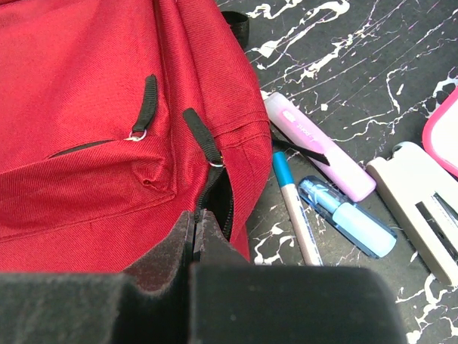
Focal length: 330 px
Before the grasp: does the blue highlighter fit within a 1 centimetre grip aperture?
=> No
In the actual world, the black strap at pixel (236, 19) is how far from the pen at pixel (281, 168), in centimeters? Number only.
=> 14.8
Between the blue highlighter at pixel (370, 236) and the bag at pixel (81, 128), how far is it, in centimeters? Number only.
=> 23.0
When you look at this picture and think about how far things are from the camera, which would you say is nearer, the bag or the pen at pixel (281, 168)?
=> bag
Of the black strap at pixel (236, 19) and the blue highlighter, which is a longer way from the camera?
=> black strap
Tell me how long the blue highlighter is, end to end. I need it in centimeters. Number only.
=> 8.6
